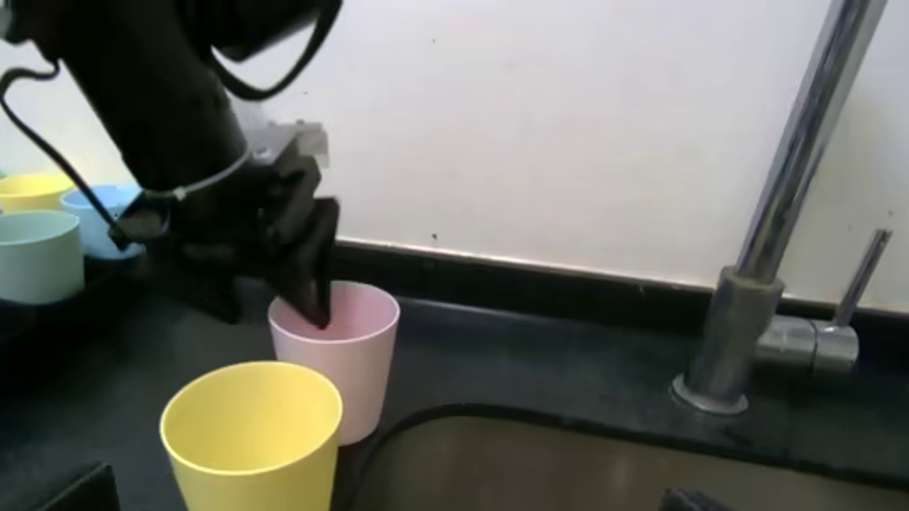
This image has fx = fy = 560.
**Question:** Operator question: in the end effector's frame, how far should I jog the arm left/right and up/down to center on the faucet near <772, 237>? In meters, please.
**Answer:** The sideways and vertical offset from the gripper's axis to the faucet near <772, 237> is 0.232 meters right and 0.047 meters down.

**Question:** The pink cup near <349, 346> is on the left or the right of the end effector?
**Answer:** Left!

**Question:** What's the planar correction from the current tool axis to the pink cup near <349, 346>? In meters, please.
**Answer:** Move the gripper 0.023 meters left and 0.086 meters down.

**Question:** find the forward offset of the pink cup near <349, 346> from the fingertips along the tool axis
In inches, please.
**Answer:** The pink cup near <349, 346> is 7.2 inches ahead.

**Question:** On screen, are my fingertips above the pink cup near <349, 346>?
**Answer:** No.

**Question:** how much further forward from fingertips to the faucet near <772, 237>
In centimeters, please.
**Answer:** 24.9 centimeters ahead.

